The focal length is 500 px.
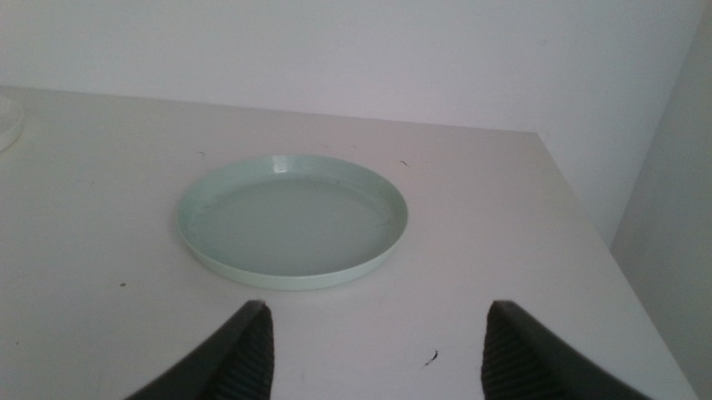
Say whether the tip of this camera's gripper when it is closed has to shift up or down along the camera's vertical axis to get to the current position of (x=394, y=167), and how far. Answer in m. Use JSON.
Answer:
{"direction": "up", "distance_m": 0.069}

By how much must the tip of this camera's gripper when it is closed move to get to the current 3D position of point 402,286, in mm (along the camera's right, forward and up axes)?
(31, 237, -27)

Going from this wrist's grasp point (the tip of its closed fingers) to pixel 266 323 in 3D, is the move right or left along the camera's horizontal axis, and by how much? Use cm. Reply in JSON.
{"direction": "left", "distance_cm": 2.5}

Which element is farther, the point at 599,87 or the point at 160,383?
the point at 599,87

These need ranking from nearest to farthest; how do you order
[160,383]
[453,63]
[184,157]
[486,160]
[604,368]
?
[160,383], [604,368], [184,157], [486,160], [453,63]

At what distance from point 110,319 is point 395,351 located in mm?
176

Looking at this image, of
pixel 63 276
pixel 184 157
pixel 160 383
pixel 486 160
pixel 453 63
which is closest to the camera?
pixel 160 383

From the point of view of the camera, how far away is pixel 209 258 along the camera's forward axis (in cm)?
34.7

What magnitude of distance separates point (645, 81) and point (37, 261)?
63.7 cm

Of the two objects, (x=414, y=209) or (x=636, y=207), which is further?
(x=636, y=207)

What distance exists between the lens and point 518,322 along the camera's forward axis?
102 millimetres

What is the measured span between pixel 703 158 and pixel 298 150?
1.408 ft

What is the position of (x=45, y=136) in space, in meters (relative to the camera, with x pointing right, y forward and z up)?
(-0.320, 0.532, 0.070)

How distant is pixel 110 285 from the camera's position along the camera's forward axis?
33.9 cm

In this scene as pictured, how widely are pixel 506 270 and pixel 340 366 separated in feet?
0.517

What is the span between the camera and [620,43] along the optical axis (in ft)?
1.858

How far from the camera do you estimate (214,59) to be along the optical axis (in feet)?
1.977

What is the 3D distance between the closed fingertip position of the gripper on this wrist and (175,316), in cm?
23.3

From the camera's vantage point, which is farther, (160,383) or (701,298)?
(701,298)

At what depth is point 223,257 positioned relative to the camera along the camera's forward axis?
1.215ft

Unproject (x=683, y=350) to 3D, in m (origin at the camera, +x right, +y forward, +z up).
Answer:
(0.358, 0.537, -0.158)

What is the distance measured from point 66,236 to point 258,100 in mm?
305

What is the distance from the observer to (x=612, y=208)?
68.0cm

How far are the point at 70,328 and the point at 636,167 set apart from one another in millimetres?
647

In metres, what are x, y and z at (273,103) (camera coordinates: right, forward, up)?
(-0.094, 0.628, 0.123)

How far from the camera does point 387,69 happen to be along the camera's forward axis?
1.954ft

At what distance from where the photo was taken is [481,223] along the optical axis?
0.433m
